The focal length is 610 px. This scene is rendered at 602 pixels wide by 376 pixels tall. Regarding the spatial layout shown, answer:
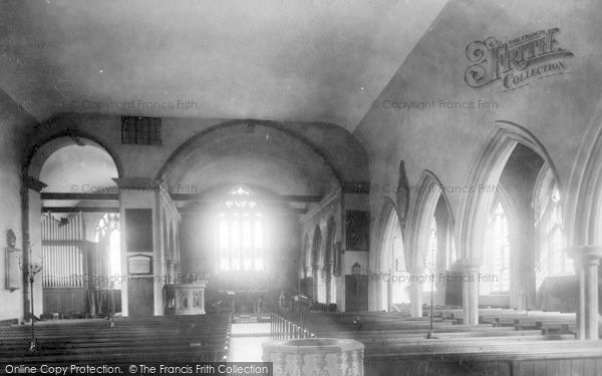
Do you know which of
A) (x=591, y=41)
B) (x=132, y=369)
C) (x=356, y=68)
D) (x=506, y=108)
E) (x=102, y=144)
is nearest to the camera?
(x=132, y=369)

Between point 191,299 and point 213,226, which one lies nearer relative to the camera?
point 191,299

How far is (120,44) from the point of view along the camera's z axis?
37.5ft

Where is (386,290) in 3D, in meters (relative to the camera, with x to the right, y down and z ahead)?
(2.22, 2.65, 15.91)

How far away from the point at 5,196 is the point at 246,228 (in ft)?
42.5

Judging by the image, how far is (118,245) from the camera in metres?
23.5

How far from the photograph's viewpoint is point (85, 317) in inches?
633

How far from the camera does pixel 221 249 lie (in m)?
25.4

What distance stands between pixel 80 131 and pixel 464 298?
33.7 feet

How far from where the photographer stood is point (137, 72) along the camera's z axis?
1288 centimetres

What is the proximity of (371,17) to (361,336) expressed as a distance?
570 centimetres

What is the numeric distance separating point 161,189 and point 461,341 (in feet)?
37.0

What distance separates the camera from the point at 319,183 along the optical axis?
19.9m

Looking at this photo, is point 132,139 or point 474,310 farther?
point 132,139

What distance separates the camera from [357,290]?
16.2m

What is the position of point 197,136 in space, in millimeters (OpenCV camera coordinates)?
(-2714, -1337, 16031)

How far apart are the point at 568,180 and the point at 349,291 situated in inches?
376

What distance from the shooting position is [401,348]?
215 inches

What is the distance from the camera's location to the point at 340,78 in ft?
43.7

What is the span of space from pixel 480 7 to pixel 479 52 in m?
0.79

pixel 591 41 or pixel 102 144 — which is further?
pixel 102 144

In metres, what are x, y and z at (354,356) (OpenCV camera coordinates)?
(0.26, 0.82, 2.99)

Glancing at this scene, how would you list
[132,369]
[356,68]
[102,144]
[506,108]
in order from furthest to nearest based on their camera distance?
[102,144]
[356,68]
[506,108]
[132,369]
